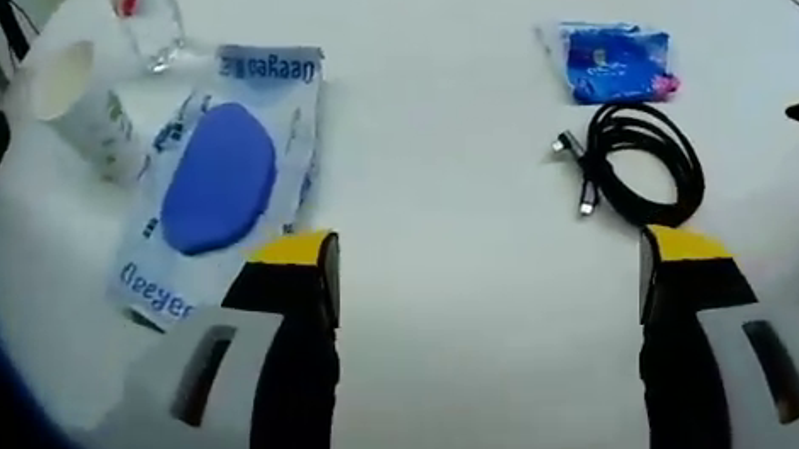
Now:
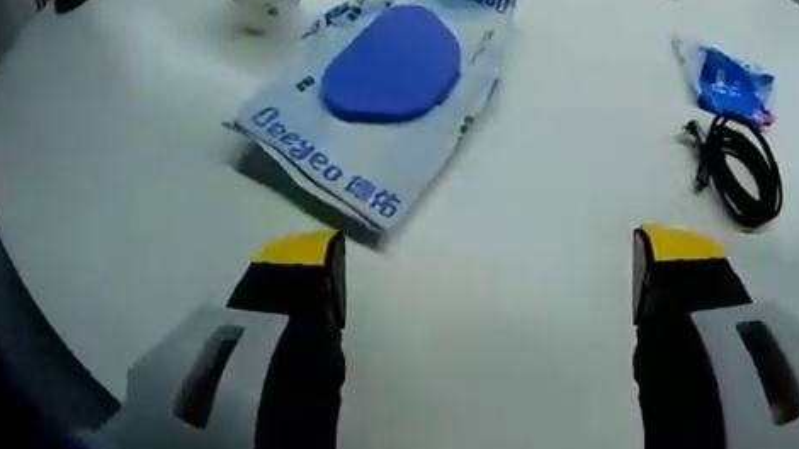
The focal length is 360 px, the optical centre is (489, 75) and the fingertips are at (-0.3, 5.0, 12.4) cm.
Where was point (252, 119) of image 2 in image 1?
[121, 279]
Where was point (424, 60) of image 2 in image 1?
[240, 165]
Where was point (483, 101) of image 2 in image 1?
[298, 200]
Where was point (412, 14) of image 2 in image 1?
[224, 115]
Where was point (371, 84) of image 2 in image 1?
[202, 209]
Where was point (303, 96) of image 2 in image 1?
[150, 241]
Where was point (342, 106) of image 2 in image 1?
[183, 241]
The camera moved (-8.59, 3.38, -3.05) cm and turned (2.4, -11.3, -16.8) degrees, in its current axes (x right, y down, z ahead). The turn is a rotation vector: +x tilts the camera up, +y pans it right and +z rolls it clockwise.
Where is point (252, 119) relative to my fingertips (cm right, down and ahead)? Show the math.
Same point in image 1: (121, 279)
Lens distortion: too large to triangulate
Depth ≈ 15.7 cm
Right of the camera ≈ -12.4 cm
Down from the camera ≈ 2.3 cm
From the fingertips = (right, down, depth) - fingertips = (-12.4, 2.3, 15.7) - (-0.3, 5.0, 12.4) = (-12.1, -2.7, 3.3) cm
Between the fingers? no
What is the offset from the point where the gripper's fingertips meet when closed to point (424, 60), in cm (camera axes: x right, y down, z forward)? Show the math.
Same point in image 1: (240, 165)
Lens distortion: too large to triangulate
Depth ≈ 23.5 cm
Right of the camera = (x - centre x) * depth / focal length = (424 - 489) * 23.5 / 360 = -4.2 cm
Down from the camera = (y - centre y) * depth / focal length = (60 - 75) * 23.5 / 360 = -1.0 cm
From the fingertips = (right, down, depth) - fingertips = (-4.2, -1.0, 23.5) - (-0.3, 5.0, 12.4) = (-3.9, -6.0, 11.1) cm
Between the fingers? no
